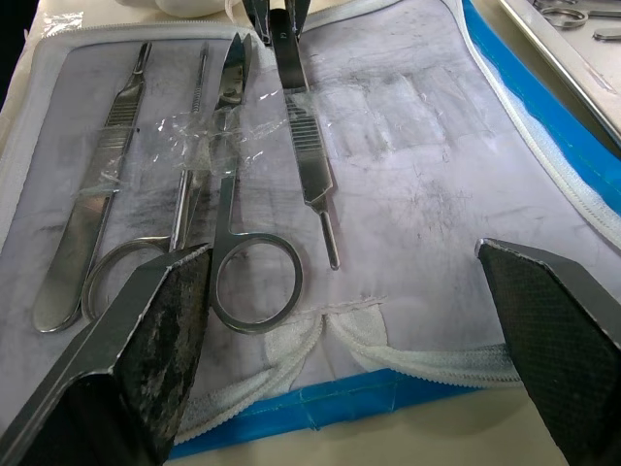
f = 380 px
From where this photo was taken, how far away is the scissors near (224, 214)?

4.4 in

From where this photo was taken, how far away is point (20, 111)?

5.3 in

From where this photo was taken, how far away is point (64, 116)?

5.4 in

From where this photo was taken, how far away is point (453, 294)?

3.8 in

